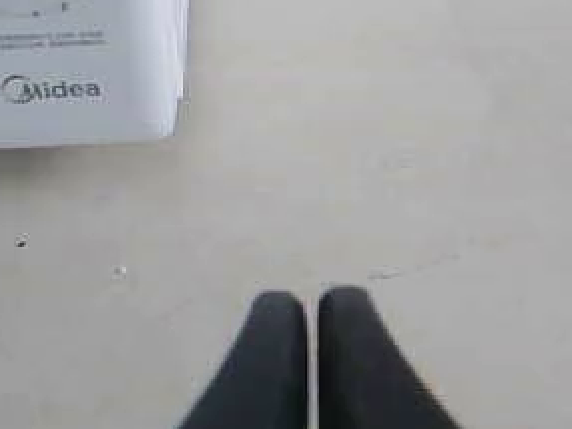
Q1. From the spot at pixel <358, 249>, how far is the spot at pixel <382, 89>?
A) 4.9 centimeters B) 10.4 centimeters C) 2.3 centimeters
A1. B)

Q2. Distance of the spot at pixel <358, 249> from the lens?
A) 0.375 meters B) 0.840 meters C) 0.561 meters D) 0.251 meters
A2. A)

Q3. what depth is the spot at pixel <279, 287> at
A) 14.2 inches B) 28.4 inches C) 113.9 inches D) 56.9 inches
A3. A)

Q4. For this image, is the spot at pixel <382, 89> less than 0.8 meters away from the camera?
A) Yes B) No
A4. A)

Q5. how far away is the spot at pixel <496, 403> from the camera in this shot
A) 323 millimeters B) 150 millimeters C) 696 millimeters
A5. A)

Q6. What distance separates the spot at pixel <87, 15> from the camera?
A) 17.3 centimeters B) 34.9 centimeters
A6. B)

